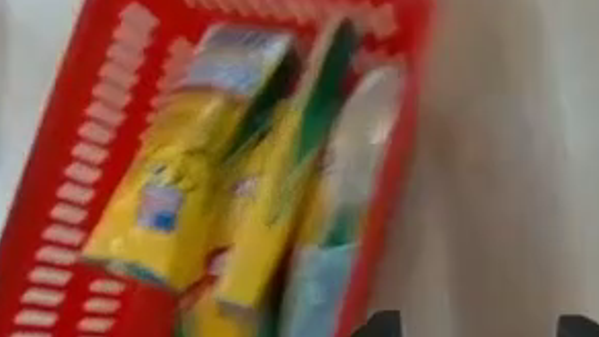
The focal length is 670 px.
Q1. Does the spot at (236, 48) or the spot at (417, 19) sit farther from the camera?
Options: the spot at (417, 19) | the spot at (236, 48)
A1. the spot at (236, 48)

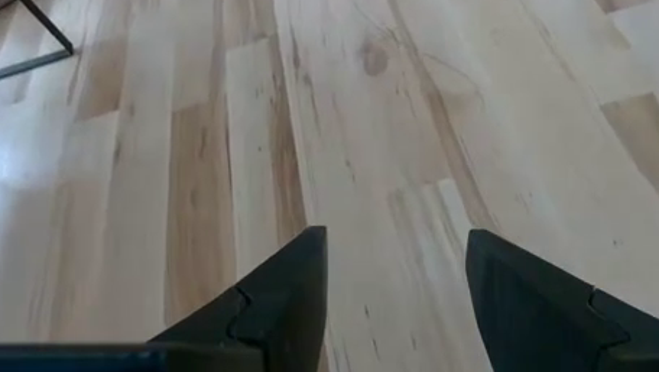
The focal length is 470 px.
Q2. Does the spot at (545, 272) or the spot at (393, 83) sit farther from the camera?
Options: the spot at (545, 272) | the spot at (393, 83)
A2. the spot at (393, 83)

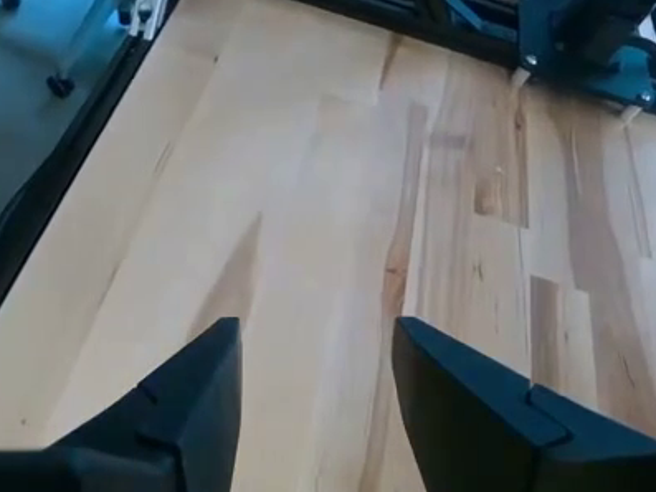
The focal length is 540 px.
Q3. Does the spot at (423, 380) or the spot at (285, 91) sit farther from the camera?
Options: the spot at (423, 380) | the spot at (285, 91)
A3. the spot at (285, 91)

